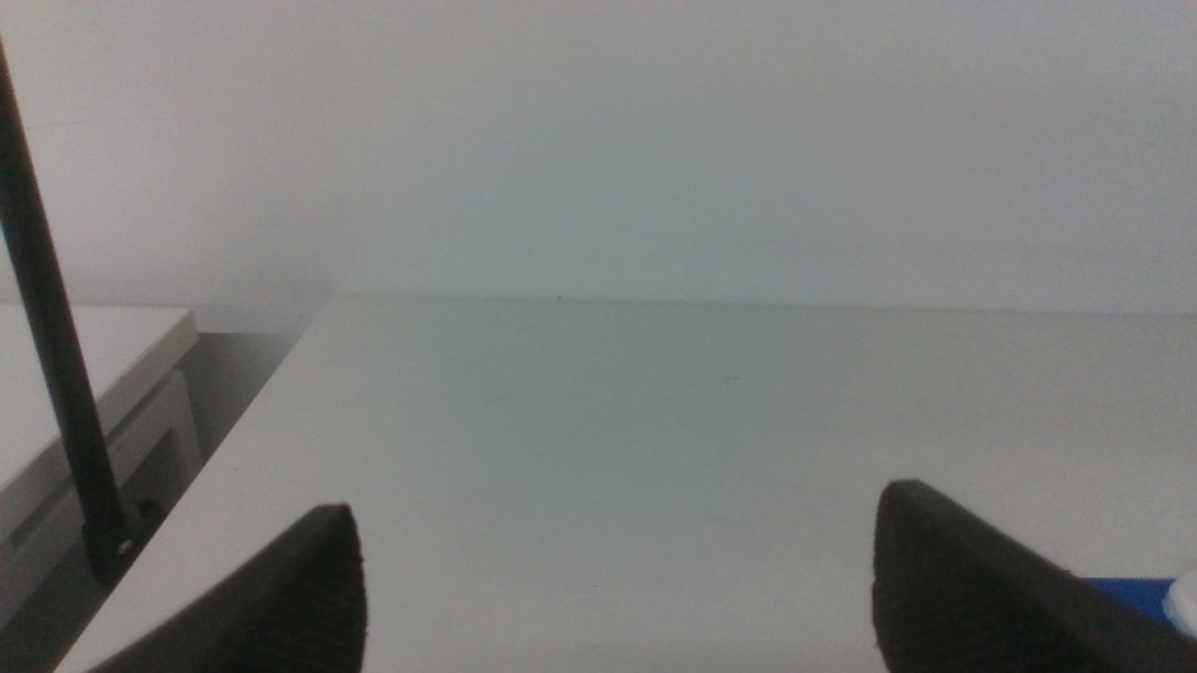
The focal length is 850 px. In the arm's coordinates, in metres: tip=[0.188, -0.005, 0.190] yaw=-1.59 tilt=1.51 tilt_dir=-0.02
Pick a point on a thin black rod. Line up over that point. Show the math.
Thin black rod: pixel (68, 374)
Going straight down, the gripper lands: below the picture
Offset right in the picture ≈ -0.271 m
Offset up in the picture ≈ 0.298 m
Picture right, in the arm's axes = (cos(yaw), sin(yaw)) = (cos(-1.59), sin(-1.59)) = (-0.019, -1.000)
Picture up, in the arm's axes = (-sin(yaw), cos(yaw)) = (1.000, -0.019)
Move = offset right × picture right + offset up × picture up = -0.271 × (-0.019, -1.000) + 0.298 × (1.000, -0.019) = (0.303, 0.265) m
Target = tip + move = (0.188, -0.005) + (0.303, 0.265) = (0.491, 0.260) m
Length of the move = √(0.303² + 0.265²) = 0.403 m
Lined up to begin with (within 0.02 m)? 0.403 ≥ 0.02, so no
